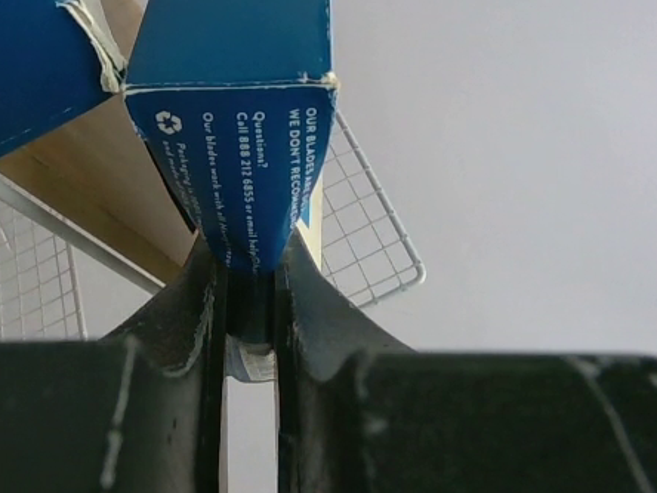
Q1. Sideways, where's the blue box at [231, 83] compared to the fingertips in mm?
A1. 2 millimetres left

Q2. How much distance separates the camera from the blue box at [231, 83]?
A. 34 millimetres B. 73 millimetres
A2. B.

